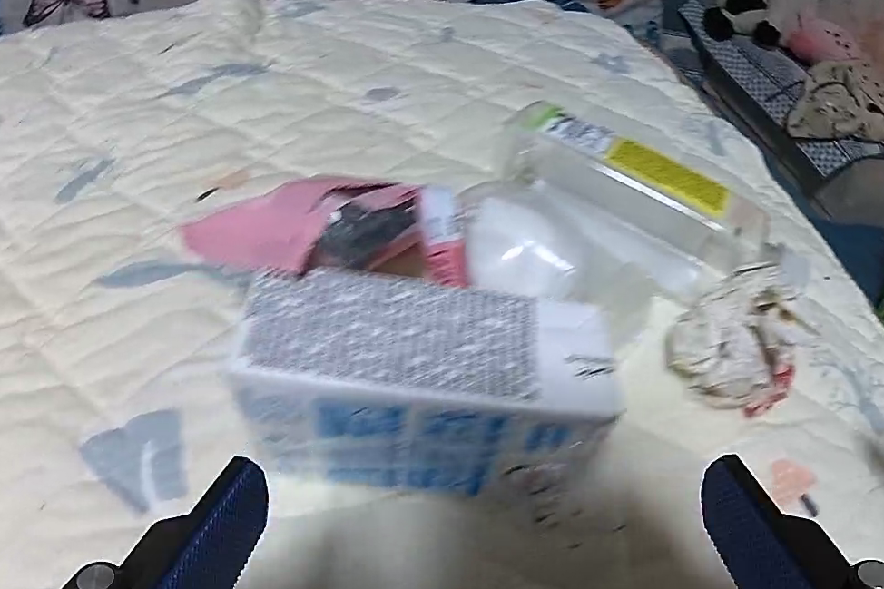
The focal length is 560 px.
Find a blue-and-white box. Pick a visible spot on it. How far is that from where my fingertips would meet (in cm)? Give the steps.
Where the fingertips would meet: at (479, 453), depth: about 13.1 cm
Blue-and-white box: at (424, 389), depth: about 13.9 cm
Ahead = object depth - fingertip depth = 13.9 - 13.1 = 0.8 cm
Right of the fingertips: about -1.4 cm
Down from the fingertips: about -1.4 cm
Total distance = sqrt(ahead^2 + right^2 + down^2) = sqrt(0.8^2 + (-1.4)^2 + (-1.4)^2) = 2.1 cm
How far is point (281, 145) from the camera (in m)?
0.302
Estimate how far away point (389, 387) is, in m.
0.138
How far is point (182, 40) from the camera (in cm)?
37.5
